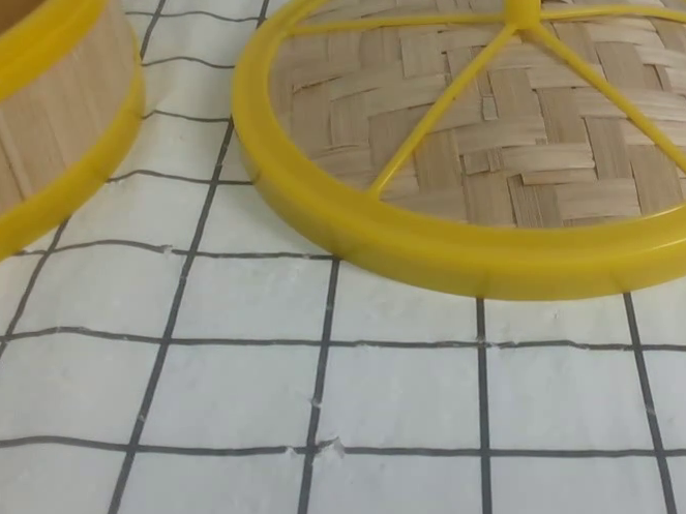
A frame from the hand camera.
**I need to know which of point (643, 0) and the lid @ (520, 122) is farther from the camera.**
That's point (643, 0).

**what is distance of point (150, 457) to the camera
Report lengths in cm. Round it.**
Close to 28 cm.

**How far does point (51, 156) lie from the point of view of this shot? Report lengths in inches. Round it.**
The camera is 13 in from point (51, 156).

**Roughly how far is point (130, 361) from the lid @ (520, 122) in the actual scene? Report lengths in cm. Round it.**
16 cm

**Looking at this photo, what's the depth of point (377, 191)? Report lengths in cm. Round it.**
32 cm or so.

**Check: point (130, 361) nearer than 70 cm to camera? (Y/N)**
Y

